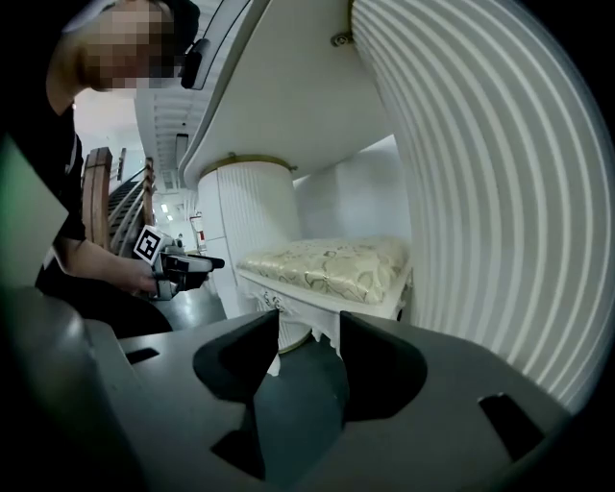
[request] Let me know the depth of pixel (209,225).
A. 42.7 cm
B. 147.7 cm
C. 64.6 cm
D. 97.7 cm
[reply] A. 42.7 cm
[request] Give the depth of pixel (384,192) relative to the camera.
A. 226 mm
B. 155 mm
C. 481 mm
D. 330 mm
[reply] C. 481 mm
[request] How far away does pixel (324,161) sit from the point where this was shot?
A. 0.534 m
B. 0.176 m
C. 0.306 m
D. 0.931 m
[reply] A. 0.534 m
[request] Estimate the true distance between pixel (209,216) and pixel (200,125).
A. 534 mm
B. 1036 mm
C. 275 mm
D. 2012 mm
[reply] C. 275 mm
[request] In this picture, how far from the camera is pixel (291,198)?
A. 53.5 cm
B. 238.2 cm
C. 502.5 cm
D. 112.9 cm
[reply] A. 53.5 cm
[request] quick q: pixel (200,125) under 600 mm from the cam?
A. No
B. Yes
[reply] B. Yes
